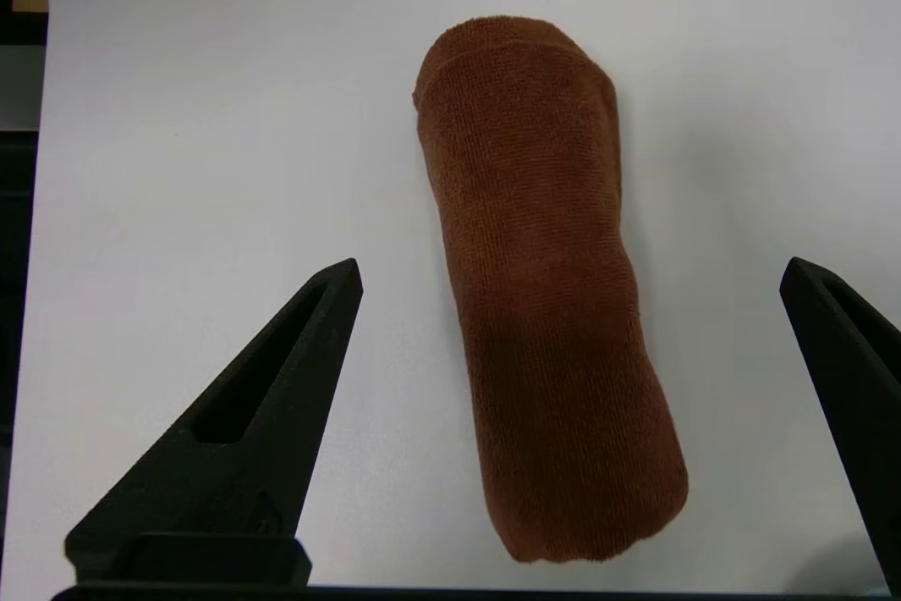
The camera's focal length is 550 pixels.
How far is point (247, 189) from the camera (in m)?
0.213
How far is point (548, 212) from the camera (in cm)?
16.4
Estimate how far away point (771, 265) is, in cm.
22.0
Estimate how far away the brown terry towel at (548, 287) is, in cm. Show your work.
Physical size ≈ 5.4 cm
Edges: (457, 304), (632, 272)
Apparent size = √((632 - 457)² + (304 - 272)²) = 178 px
Distance = focal length × physical size / apparent size = 550 × 5.4 / 178 = 16.7 cm
